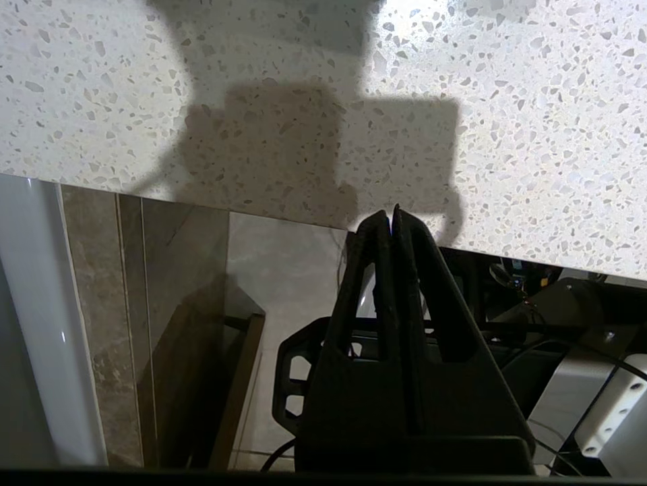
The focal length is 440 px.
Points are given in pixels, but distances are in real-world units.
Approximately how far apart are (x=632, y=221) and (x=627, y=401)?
0.267 metres

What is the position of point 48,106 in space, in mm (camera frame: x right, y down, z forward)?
(-121, -60, 202)

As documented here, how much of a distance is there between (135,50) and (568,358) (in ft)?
1.266

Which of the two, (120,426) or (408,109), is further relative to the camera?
(120,426)

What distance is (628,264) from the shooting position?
22.6 centimetres

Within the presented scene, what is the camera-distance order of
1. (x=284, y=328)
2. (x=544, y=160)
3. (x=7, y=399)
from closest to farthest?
(x=544, y=160)
(x=7, y=399)
(x=284, y=328)

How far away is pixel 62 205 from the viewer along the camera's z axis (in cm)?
51.9

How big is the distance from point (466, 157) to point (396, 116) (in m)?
0.039

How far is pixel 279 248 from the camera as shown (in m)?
1.267

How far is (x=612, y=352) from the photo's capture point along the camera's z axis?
0.380 meters

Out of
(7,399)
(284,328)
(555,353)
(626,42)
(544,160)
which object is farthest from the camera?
(284,328)

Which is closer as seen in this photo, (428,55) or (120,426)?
(428,55)

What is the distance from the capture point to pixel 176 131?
204 mm

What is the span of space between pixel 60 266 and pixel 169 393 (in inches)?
17.47

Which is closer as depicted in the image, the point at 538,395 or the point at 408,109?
the point at 408,109

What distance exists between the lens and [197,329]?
1.071m

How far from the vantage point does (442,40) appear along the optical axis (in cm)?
17.7

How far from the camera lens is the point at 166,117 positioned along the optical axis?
20.1 centimetres

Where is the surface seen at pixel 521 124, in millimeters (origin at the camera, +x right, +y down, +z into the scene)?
(89, -53, 192)

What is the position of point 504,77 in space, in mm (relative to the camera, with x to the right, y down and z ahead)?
(77, -70, 183)

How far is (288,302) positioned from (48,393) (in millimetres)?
779

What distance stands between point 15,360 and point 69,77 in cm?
60.7

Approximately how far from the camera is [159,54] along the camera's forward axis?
0.188 meters
